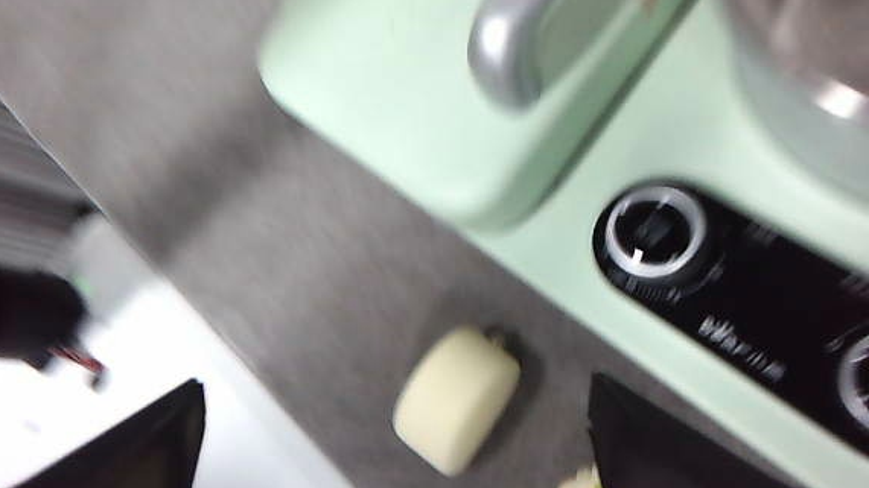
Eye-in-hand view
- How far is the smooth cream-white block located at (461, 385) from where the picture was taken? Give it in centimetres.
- About 30.2cm
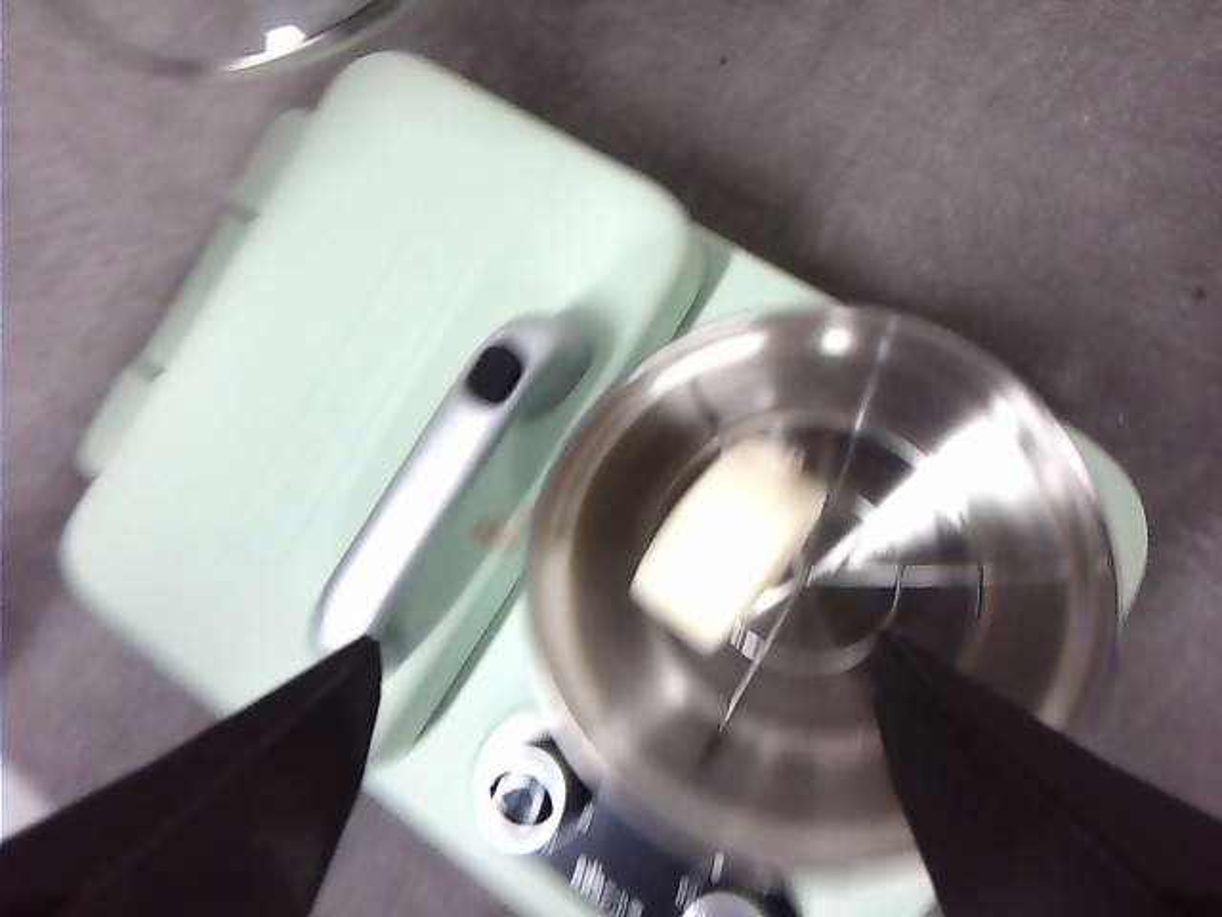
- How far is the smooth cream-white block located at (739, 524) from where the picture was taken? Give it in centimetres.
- About 24.6cm
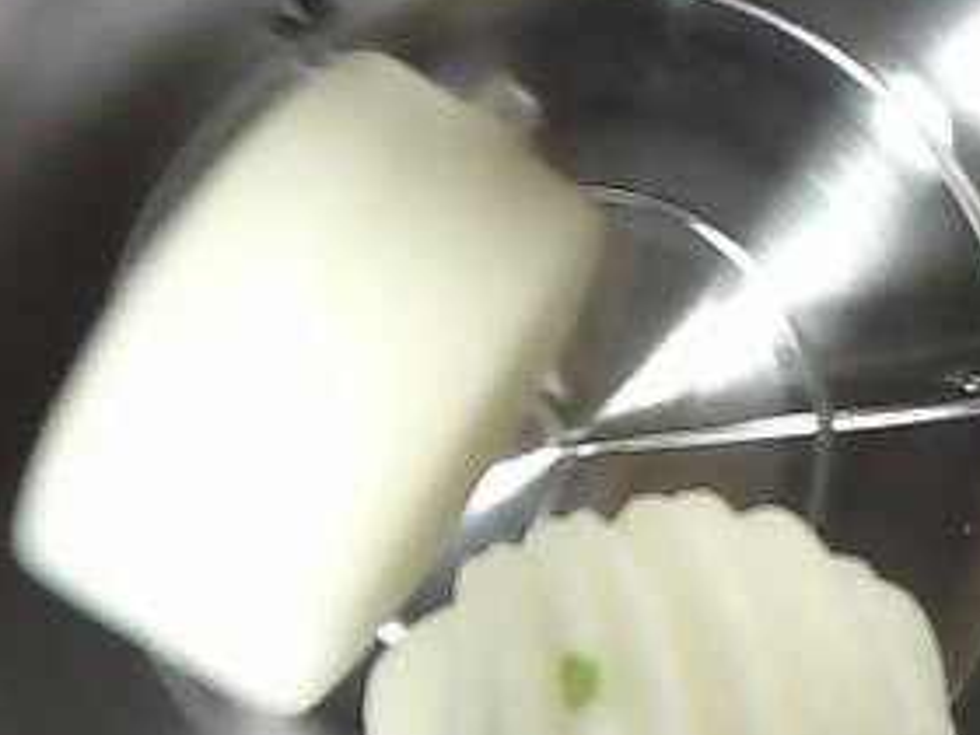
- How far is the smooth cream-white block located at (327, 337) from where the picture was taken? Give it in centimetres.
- About 14.1cm
